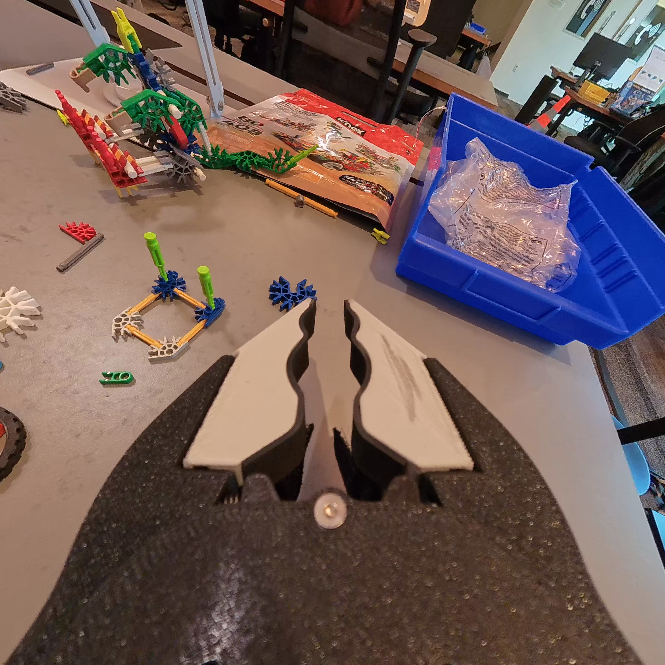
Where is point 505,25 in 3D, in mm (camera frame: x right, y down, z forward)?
(3063, -5453, 4950)

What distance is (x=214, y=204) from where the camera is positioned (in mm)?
265

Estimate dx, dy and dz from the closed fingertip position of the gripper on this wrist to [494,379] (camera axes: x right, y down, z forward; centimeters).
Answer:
(13.6, 5.4, 8.2)

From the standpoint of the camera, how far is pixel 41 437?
13.2 cm

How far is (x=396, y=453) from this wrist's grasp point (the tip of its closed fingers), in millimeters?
98

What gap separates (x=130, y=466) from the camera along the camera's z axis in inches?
2.46

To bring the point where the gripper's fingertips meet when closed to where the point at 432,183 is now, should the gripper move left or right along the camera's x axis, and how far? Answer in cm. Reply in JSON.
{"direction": "right", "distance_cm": 7.3}

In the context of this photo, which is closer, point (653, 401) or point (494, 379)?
point (494, 379)

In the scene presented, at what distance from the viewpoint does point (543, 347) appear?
0.277 meters

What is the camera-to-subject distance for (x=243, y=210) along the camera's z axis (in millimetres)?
273

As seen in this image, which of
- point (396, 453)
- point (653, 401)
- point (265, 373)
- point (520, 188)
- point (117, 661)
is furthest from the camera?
point (653, 401)

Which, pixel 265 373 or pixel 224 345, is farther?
pixel 224 345

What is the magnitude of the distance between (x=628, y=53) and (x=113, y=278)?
20.066ft

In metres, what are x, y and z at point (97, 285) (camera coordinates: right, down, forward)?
(-0.156, -0.031, 0.185)

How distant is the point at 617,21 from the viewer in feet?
14.886

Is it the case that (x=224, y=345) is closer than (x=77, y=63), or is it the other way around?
(x=224, y=345)

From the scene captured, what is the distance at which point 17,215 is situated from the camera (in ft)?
0.650

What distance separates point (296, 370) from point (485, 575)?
0.231ft

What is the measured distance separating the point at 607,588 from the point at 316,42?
1.619 meters

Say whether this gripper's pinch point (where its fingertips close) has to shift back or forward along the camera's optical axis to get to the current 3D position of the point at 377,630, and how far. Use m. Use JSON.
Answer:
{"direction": "back", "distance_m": 0.114}

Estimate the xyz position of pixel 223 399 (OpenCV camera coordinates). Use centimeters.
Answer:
(-3.1, 1.9, 7.9)

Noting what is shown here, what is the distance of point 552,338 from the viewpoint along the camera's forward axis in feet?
0.903

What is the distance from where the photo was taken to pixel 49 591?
10.6 centimetres

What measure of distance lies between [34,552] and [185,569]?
127mm

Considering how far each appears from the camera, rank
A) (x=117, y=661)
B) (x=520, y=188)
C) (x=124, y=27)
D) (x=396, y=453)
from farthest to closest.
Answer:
(x=520, y=188) > (x=124, y=27) > (x=396, y=453) > (x=117, y=661)

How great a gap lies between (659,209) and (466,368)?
246.8 centimetres
